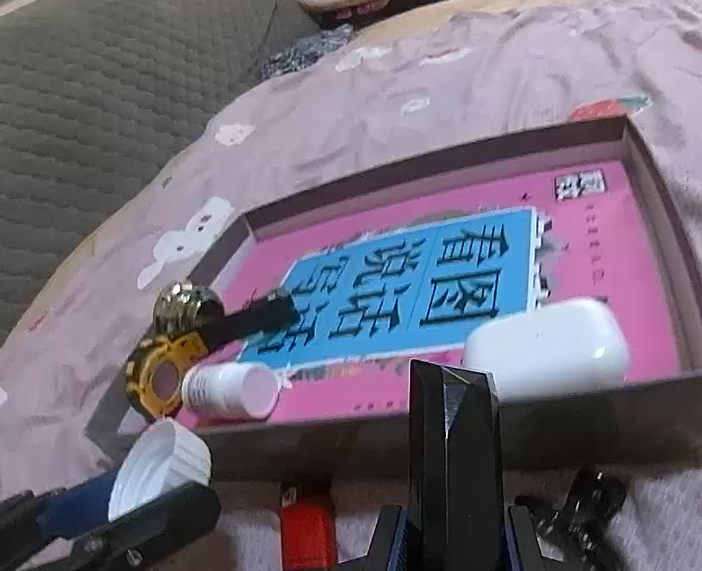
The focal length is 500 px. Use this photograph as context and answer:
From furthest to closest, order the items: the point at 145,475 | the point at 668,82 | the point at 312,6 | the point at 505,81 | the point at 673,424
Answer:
the point at 312,6 → the point at 505,81 → the point at 668,82 → the point at 145,475 → the point at 673,424

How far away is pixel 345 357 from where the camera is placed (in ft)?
0.77

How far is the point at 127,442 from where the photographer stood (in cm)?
22.8

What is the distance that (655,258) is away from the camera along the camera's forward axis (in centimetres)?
19.5

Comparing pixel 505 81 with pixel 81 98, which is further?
pixel 81 98

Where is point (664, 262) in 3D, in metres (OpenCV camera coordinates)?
(0.132, -0.015, 0.187)

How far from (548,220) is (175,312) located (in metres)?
0.22

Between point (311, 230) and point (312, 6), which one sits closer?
point (311, 230)

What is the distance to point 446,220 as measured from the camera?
306mm

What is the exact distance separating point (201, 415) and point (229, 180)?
0.43 metres

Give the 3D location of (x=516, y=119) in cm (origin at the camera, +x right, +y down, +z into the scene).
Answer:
(13.5, -14.9, 40.7)

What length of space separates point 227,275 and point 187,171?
39.3 centimetres

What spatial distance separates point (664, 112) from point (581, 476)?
0.31m

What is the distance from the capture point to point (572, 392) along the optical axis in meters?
0.12

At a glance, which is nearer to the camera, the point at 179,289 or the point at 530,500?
the point at 530,500

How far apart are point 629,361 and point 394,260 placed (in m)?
0.16

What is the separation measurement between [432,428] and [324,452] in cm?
7.8

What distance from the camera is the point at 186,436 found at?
169 millimetres

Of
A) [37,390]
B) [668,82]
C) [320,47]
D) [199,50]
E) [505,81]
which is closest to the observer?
[668,82]

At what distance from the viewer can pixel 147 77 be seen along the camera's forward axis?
1073mm

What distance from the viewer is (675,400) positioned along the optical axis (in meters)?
0.12

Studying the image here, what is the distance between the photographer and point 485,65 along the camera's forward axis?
0.58 m

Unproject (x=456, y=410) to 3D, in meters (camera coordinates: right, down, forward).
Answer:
(0.024, 0.029, 0.111)
